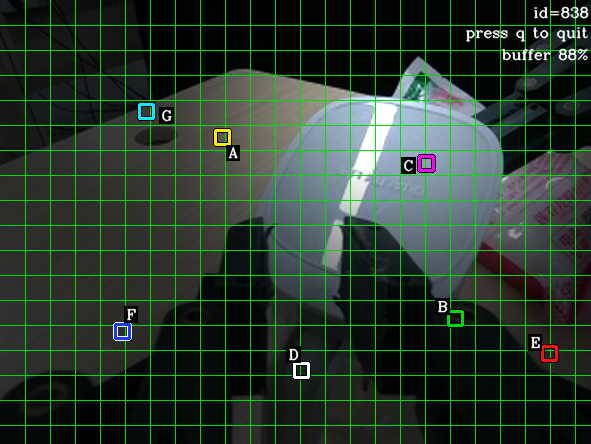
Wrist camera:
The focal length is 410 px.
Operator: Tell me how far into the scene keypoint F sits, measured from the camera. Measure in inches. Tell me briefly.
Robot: 10 inches.
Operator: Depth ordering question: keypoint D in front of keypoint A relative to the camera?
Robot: yes
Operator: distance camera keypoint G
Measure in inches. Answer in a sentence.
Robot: It's roughly 21 inches from the lens.
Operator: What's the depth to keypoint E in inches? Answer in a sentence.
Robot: It's roughly 10 inches from the lens.
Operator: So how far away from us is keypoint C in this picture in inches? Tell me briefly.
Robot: Estimated at 5 inches.
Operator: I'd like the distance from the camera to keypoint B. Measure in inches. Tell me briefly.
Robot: Somewhere near 3 inches.
